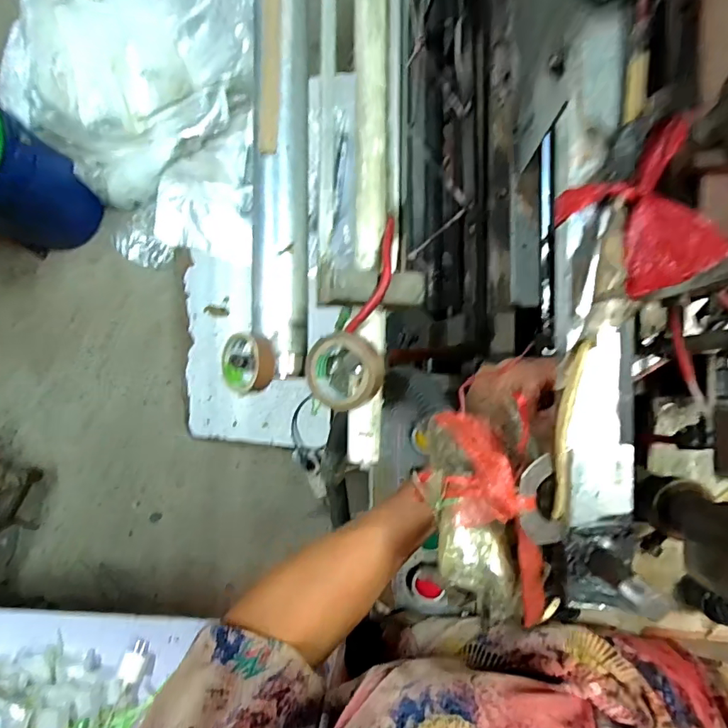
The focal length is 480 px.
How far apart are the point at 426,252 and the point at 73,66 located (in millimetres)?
1093

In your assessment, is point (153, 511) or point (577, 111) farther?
point (153, 511)

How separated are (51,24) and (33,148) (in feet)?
1.14

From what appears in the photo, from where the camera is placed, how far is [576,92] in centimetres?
23.5

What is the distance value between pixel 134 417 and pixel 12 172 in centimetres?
68.3

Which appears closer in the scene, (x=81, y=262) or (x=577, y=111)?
(x=577, y=111)

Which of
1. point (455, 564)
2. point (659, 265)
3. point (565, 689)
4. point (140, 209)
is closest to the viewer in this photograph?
point (659, 265)

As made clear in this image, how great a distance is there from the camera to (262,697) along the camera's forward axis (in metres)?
0.27

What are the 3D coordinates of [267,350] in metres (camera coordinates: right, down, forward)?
(-0.059, -0.008, 0.289)

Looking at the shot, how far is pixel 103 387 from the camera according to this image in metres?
1.38

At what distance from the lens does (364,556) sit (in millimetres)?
313

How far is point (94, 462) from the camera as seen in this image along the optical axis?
1422 millimetres

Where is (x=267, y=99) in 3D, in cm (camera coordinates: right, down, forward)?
(-6.3, -17.0, 31.0)

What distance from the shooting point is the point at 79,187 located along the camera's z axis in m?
1.30

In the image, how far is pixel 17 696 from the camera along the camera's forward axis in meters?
0.94

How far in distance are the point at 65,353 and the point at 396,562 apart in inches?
56.37

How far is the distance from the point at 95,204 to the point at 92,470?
0.79m

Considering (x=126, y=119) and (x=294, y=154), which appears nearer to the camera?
(x=294, y=154)

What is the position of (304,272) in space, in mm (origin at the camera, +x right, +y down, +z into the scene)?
(-40, -61, 319)

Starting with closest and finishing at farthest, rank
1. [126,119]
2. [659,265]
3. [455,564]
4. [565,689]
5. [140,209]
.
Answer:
[659,265] → [455,564] → [565,689] → [126,119] → [140,209]

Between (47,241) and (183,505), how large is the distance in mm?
852

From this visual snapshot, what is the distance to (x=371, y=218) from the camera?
30.3cm

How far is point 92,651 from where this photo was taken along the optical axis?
99.0 cm
